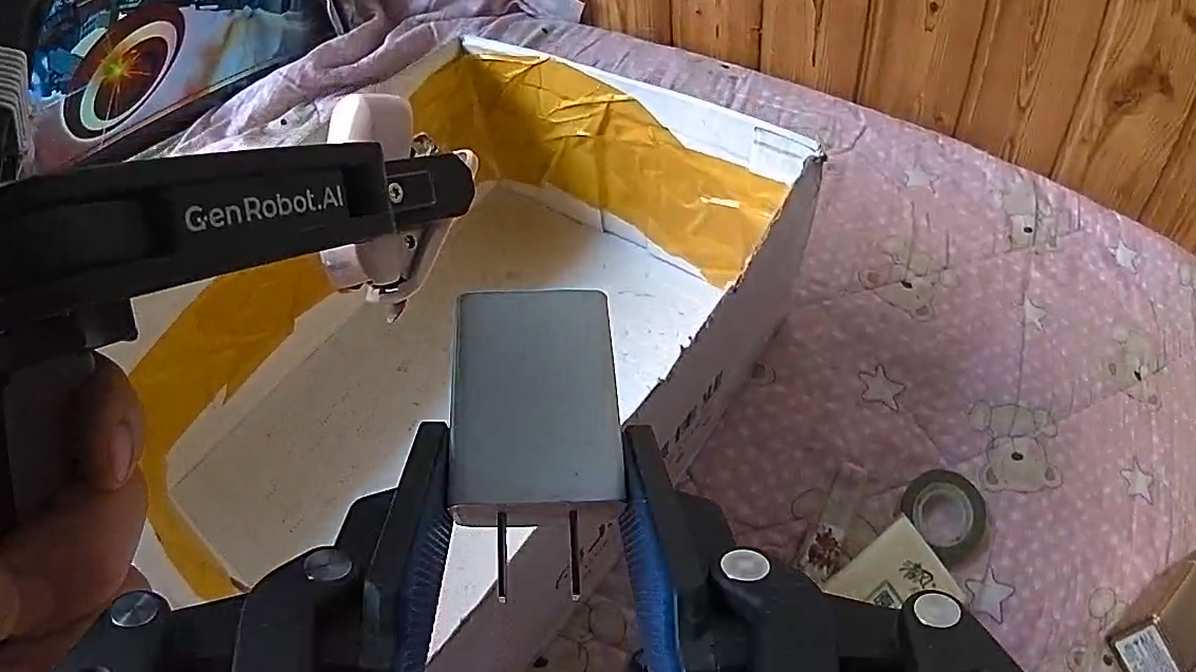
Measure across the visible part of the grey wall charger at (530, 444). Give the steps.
Real span ≈ 3.0 cm
Opposite edges: (449, 447), (623, 442)
Span in pixels = sqrt((623 - 449)^2 + (447 - 442)^2) = 174 px
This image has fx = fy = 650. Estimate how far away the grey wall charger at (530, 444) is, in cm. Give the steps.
Distance from the camera = focal length * real span / span in pixels = 650 * 3.0 / 174 = 11.2 cm
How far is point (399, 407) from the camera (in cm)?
34.3
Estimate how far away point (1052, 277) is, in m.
0.33
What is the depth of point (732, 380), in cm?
28.0
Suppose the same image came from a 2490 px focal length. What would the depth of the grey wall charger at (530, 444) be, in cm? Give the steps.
Distance from the camera = focal length * real span / span in pixels = 2490 * 3.0 / 174 = 42.9 cm
